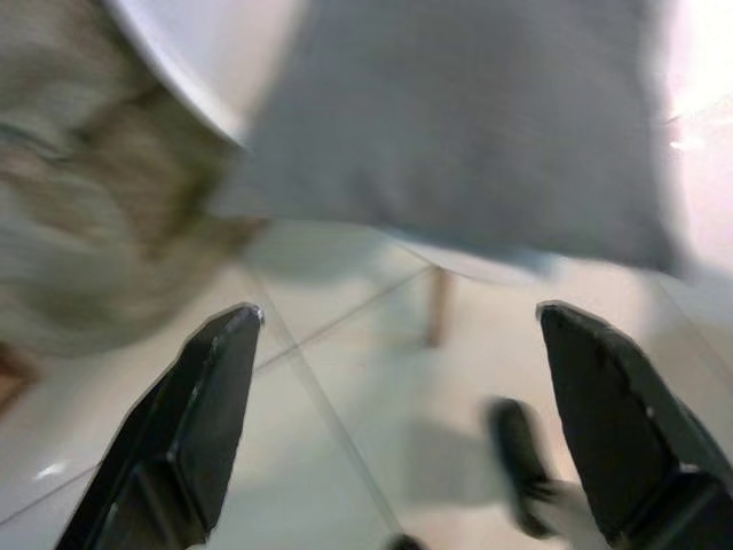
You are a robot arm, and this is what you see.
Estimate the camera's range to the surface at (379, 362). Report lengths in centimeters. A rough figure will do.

75cm

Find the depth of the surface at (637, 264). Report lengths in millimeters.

272mm

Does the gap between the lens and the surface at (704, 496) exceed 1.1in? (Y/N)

Y

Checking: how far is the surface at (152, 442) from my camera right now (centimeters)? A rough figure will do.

7cm

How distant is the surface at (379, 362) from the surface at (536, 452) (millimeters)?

265mm

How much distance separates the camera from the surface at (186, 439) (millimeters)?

70mm

